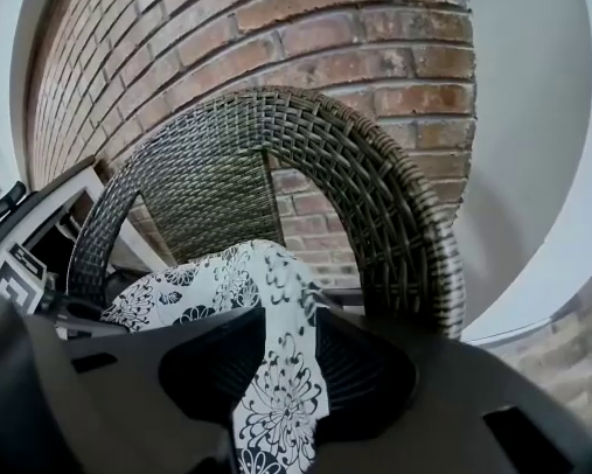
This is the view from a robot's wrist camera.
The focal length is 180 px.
Prompt: Estimate depth: the chair at pixel (389, 194). No need to be exact. Spell it out.
Response: Four inches

Prompt: Say the depth of pixel (207, 144). No need to be exact. Spell it out.
Response: Nine inches

Prompt: I'd like the distance from the camera to pixel (348, 84). No need to be exact. Spell it out.
Response: Eight inches

Prompt: In terms of distance from the camera, by what margin does pixel (283, 244) exceed pixel (291, 106)? No need to be exact. Spell it out.
Response: Six inches

Prompt: how far away is pixel (167, 134) from the camera in this shot
No need to be exact. Spell it out.
Response: Ten inches

Prompt: Distance, pixel (207, 144) to the chair at pixel (389, 194)? No need to be exact. Spell it out.
Response: Eleven inches

Prompt: Guess how far pixel (303, 207) is from the lens. No need to be exact. Spell it out.
Response: Fifteen inches

Prompt: Does pixel (388, 280) lie beyond 7 inches of the camera? (yes/no)
Response: No

